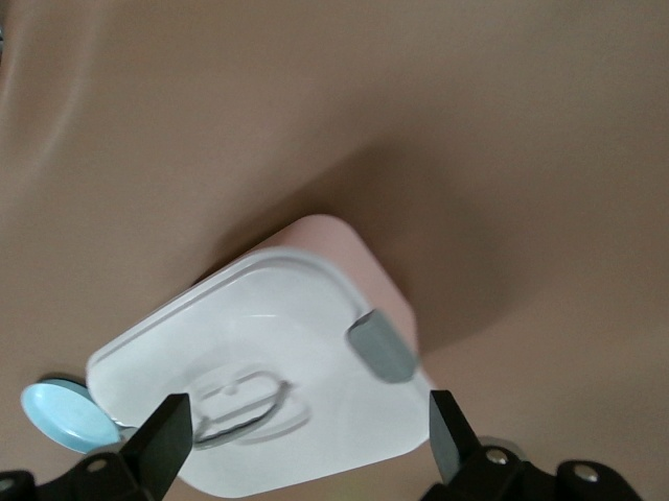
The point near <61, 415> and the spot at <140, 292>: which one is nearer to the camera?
The spot at <140, 292>.
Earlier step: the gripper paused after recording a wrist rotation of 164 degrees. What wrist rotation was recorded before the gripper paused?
164 degrees
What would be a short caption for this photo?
Gripper above a lidded container
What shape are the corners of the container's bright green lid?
Rounded, but the lid is white
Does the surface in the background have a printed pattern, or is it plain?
Plain, no printed pattern
